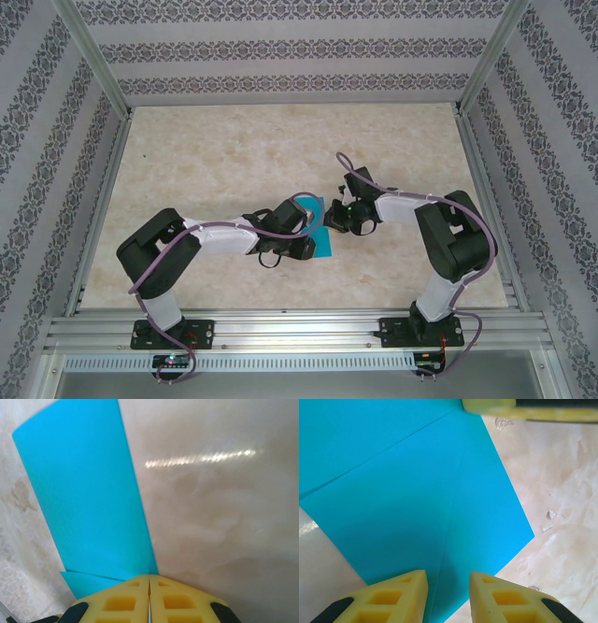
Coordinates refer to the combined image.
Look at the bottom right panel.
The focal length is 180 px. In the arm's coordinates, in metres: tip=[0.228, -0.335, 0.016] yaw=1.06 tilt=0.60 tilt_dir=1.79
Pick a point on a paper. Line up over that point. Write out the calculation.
Paper: at (416, 492)
Where the gripper would land: (442, 576)
Gap right in the picture ≈ -0.014 m
Gap up in the picture ≈ 0.044 m
Picture right, in the arm's axes = (cos(yaw), sin(yaw)) = (cos(1.06), sin(1.06)) = (0.489, 0.872)
Picture up, in the arm's axes = (-sin(yaw), cos(yaw)) = (-0.872, 0.489)
Move = gap right * picture right + gap up * picture up = -0.014 * (0.489, 0.872) + 0.044 * (-0.872, 0.489) = (-0.045, 0.009) m
Goal = tip + move = (0.228, -0.335) + (-0.045, 0.009) = (0.183, -0.326) m
Distance to move = sqrt((-0.045)^2 + 0.009^2) = 0.046 m
Already lined up (within 0.02 m)? 0.046 >= 0.02, so no
